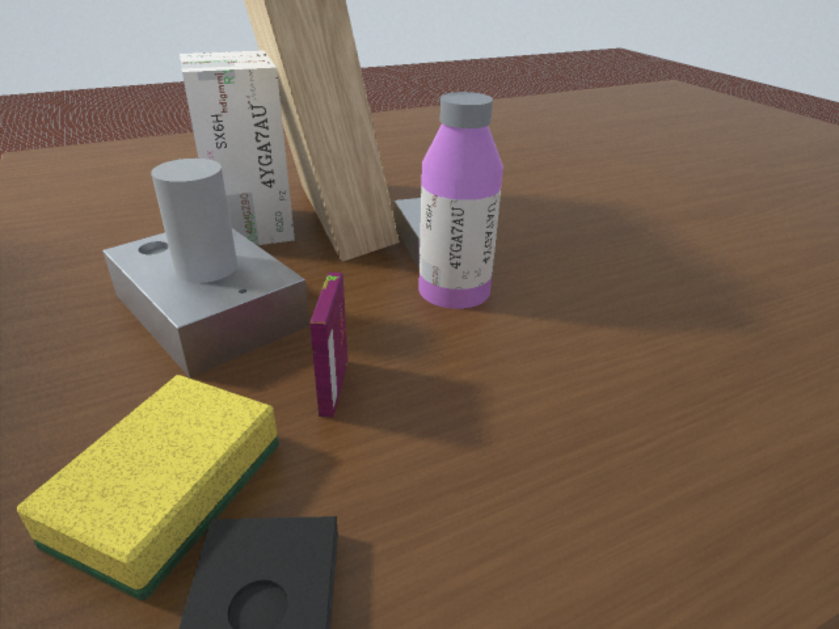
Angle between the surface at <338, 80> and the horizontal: 90°
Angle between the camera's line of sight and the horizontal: 34°
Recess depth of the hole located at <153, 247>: 0.5 centimeters
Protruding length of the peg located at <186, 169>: 6.2 centimeters
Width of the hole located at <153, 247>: 1.9 centimeters
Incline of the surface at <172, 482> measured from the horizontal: 0°
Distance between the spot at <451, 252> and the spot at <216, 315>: 14.4 centimeters
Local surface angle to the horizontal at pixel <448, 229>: 90°
